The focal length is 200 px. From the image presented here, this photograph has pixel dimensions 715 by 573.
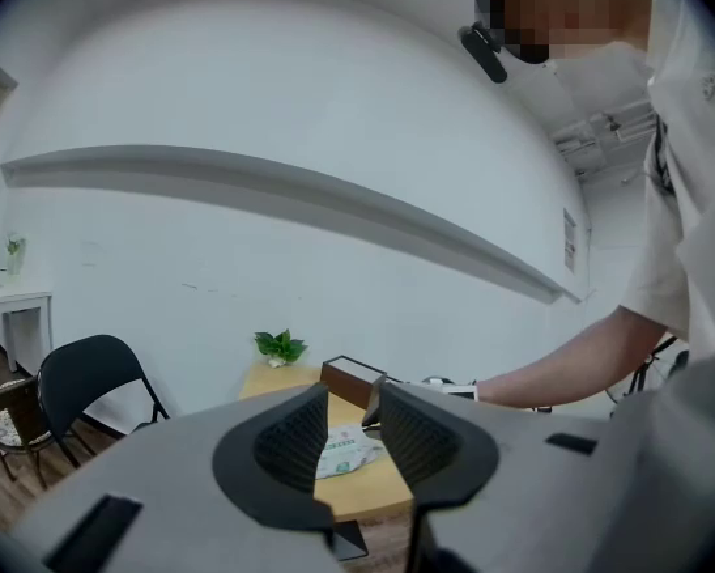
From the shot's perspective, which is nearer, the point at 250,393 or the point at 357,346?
the point at 250,393

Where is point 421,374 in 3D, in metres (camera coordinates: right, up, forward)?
(0.359, -0.494, 1.022)

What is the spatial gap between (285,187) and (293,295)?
18.17 inches

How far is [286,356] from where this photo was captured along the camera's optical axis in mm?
769

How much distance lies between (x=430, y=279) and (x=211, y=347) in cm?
109.1

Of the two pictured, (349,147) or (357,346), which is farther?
(357,346)

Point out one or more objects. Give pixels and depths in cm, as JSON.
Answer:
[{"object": "pack", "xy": [352, 451], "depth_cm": 36.4}]

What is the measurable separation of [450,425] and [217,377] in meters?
0.979

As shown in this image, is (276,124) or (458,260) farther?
(458,260)

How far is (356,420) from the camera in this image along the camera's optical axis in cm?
52.3

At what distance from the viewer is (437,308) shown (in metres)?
1.028

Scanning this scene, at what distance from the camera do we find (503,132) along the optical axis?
3.363ft

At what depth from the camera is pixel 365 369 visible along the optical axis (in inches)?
28.50

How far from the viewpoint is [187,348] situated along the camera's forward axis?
667 millimetres

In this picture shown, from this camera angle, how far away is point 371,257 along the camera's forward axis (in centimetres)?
89.6

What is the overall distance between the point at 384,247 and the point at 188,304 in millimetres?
900

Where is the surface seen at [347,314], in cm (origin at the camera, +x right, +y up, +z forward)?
(-4.7, -12.6, 87.3)

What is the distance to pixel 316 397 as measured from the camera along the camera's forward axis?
0.096m
